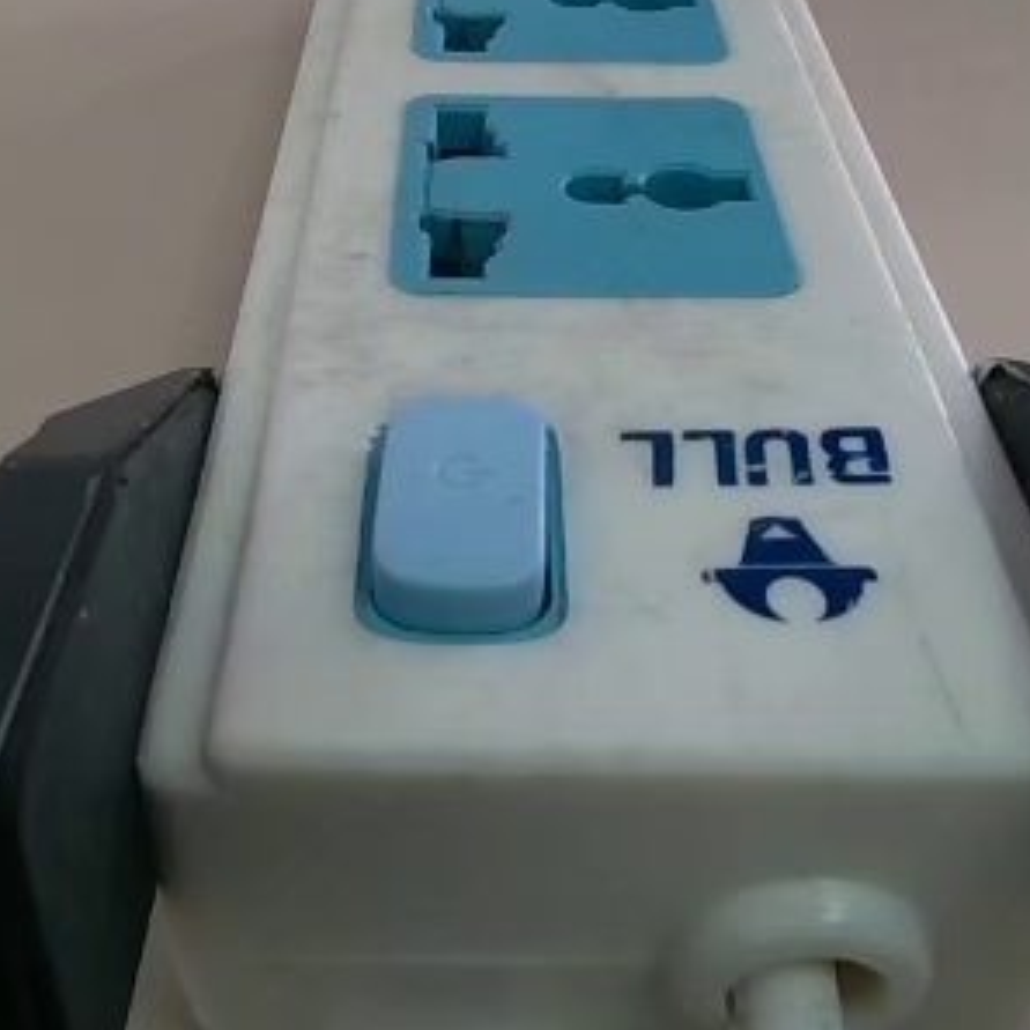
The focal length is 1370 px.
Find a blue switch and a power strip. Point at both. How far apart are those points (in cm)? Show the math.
Blue switch: pixel (466, 476), depth ~ 8.5 cm
Power strip: pixel (625, 667), depth ~ 7.7 cm
Difference in the image plane ~ 1.3 cm
Depth difference = 8.5 - 7.7 = 0.8 cm
Total distance = sqrt(difference in the image plane**2 + depth difference**2) = sqrt(1.3**2 + 0.8**2) = 1.5 cm
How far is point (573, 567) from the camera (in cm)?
8.3
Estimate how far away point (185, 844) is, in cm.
7.6
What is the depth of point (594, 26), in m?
0.15
